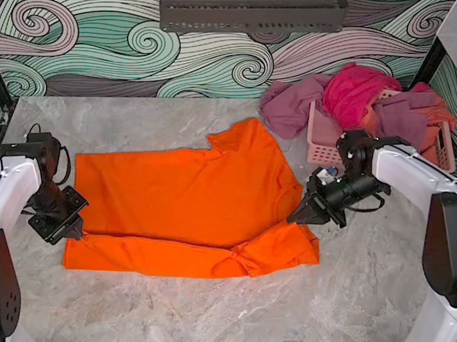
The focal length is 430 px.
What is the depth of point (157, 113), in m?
1.21
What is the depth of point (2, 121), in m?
1.25
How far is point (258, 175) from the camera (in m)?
1.07
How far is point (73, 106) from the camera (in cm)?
123.4
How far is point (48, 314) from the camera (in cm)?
85.4
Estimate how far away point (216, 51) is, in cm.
114.7
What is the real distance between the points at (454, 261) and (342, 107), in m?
0.65
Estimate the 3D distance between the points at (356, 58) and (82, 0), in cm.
74.0
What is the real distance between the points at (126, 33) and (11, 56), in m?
0.33
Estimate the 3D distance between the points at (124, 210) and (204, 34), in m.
0.50
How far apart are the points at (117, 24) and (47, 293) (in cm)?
65.4
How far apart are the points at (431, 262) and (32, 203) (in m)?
0.60
